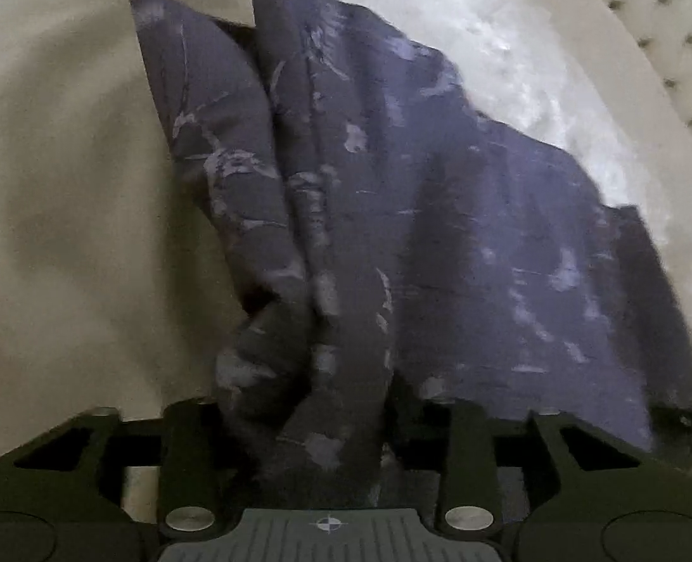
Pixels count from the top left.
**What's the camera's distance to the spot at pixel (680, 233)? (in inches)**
~25 in.

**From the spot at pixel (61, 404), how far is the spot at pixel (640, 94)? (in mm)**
~1169 mm.

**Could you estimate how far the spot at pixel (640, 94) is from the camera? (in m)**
~0.87 m.

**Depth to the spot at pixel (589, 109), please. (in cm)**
~63 cm.

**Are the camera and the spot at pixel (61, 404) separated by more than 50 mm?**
Yep.

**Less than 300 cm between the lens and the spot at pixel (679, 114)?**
Yep.

